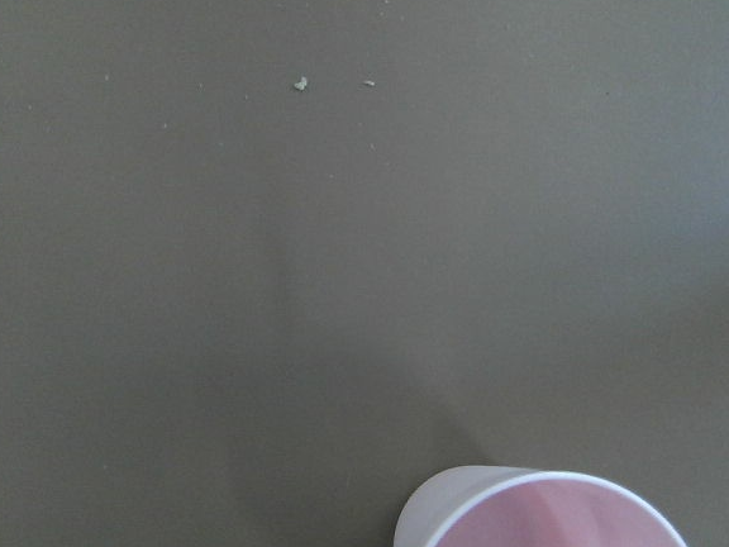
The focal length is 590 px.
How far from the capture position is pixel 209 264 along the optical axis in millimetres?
226

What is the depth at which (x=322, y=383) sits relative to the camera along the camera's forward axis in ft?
0.73

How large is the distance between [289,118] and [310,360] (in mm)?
98

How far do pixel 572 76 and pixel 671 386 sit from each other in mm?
135

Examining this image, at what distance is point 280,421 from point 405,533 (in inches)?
2.35

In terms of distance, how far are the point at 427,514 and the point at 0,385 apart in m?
0.16

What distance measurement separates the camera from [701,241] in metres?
0.24

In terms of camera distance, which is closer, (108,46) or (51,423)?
(51,423)

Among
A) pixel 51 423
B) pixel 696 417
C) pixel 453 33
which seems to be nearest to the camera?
pixel 51 423

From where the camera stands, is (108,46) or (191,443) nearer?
(191,443)

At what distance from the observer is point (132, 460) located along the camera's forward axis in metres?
0.21

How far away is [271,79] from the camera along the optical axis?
242mm

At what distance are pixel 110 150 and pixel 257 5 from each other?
85mm

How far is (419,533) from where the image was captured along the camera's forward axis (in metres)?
0.19

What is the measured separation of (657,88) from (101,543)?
28.6 cm

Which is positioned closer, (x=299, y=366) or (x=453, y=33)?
(x=299, y=366)

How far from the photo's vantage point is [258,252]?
0.23 meters

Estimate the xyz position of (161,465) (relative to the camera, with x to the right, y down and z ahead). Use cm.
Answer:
(-7.3, 6.9, 21.2)

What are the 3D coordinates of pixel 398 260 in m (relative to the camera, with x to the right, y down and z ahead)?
(0.013, -0.005, 0.233)

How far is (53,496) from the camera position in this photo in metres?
0.21

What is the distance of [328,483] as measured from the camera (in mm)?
215

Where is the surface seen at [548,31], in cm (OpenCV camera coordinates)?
(8.0, -10.5, 25.7)

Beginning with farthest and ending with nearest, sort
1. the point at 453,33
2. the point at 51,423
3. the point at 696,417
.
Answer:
1. the point at 453,33
2. the point at 696,417
3. the point at 51,423
